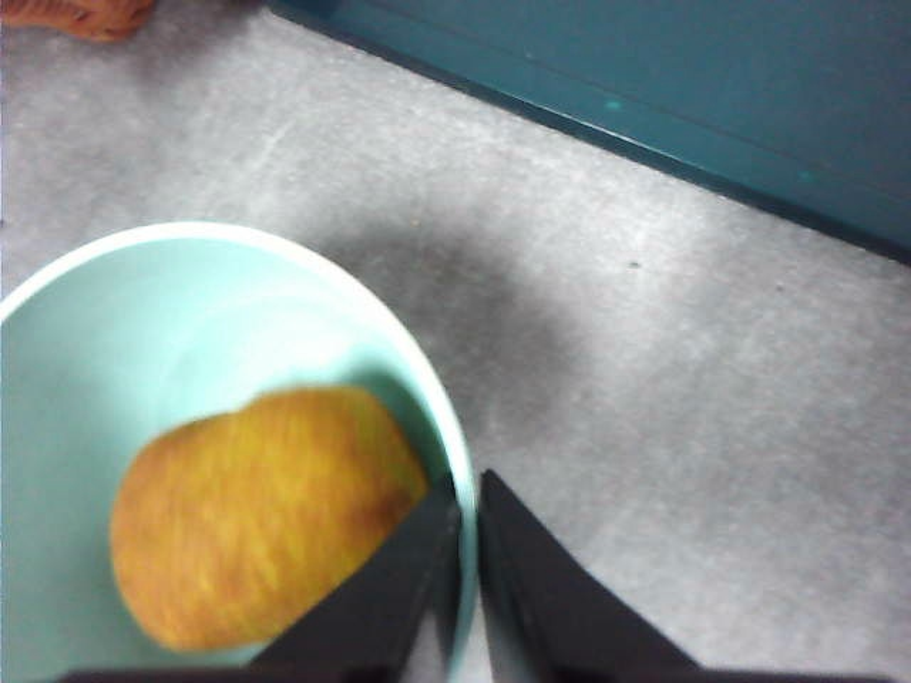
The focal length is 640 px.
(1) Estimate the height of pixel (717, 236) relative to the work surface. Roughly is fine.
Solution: 0 inches
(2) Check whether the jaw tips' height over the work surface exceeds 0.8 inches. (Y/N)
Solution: Y
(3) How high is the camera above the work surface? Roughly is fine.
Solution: 6 inches
